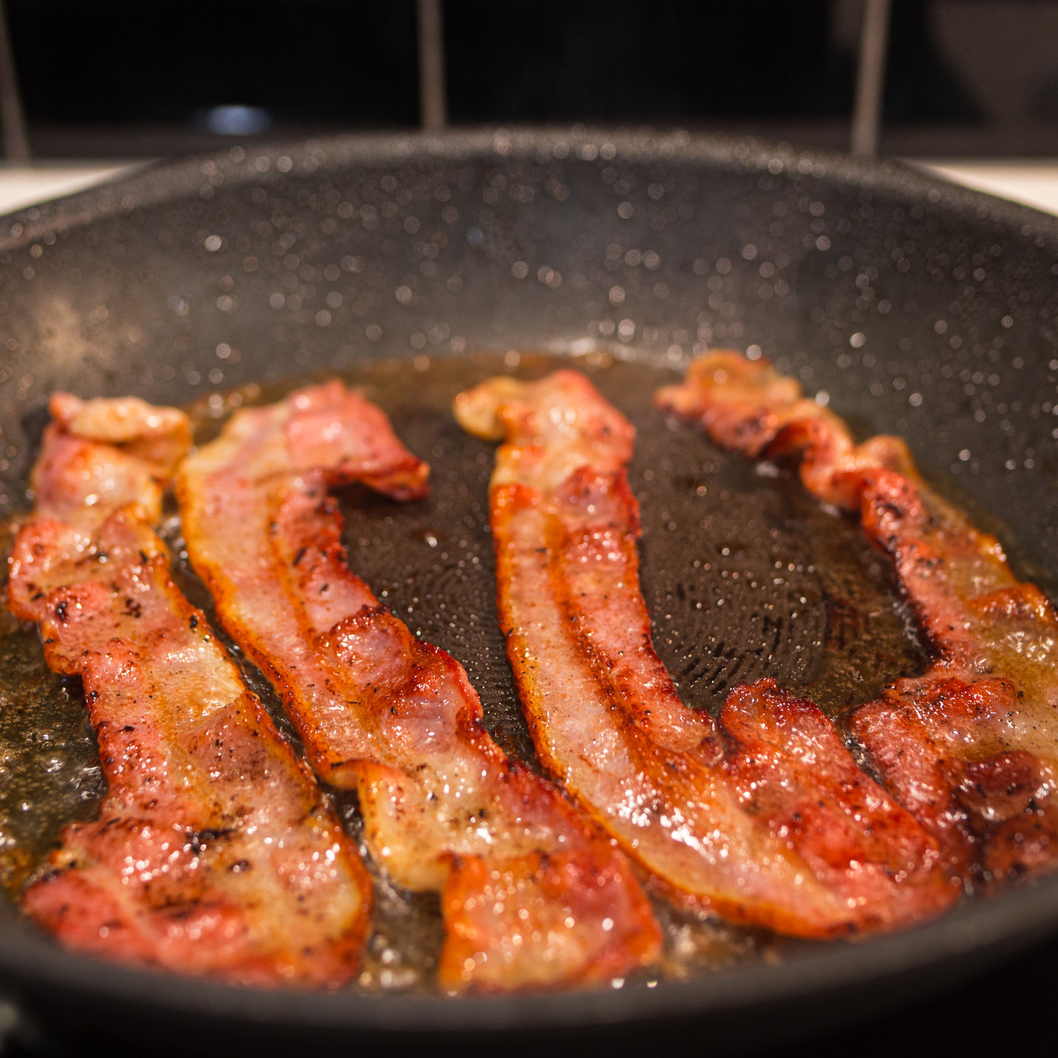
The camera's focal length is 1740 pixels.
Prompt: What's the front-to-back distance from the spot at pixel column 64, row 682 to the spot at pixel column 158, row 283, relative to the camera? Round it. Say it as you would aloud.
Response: Seven centimetres.

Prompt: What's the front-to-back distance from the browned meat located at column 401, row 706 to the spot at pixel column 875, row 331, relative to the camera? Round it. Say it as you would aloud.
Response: Nine centimetres.

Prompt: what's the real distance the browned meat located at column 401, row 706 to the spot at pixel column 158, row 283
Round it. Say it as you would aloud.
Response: Fourteen centimetres.

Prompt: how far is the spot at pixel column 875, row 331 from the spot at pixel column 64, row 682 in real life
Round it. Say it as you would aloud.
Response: Nineteen centimetres.

